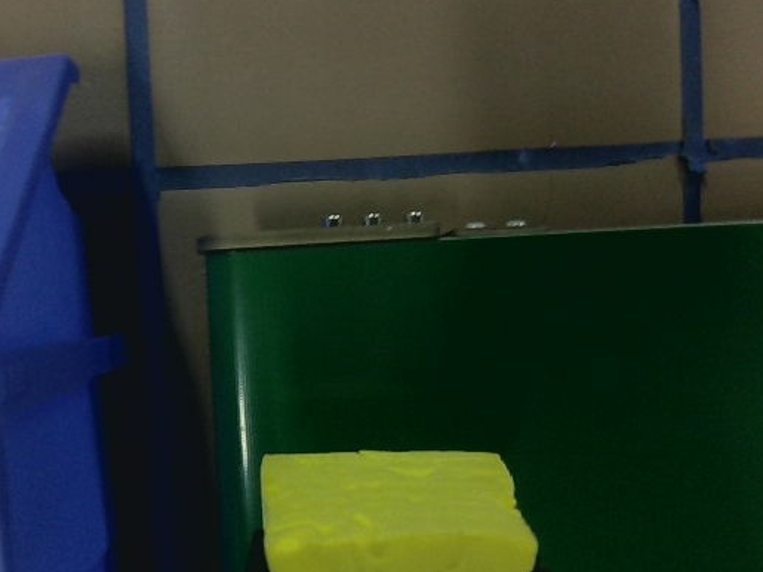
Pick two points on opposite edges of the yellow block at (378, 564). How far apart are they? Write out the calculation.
True size ≈ 5.1 cm
Endpoints: (267, 564), (535, 564)
Apparent size = 535 − 267 = 268 px
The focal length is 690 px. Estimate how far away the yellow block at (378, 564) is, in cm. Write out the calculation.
Distance = focal length × true size ÷ apparent size = 690 × 5.1 ÷ 268 = 13.1 cm
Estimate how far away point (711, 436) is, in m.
0.22
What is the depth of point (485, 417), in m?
0.22
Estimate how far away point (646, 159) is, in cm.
27.6
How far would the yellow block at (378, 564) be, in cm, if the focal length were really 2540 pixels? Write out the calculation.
Distance = focal length × true size ÷ apparent size = 2540 × 5.1 ÷ 268 = 48.3 cm
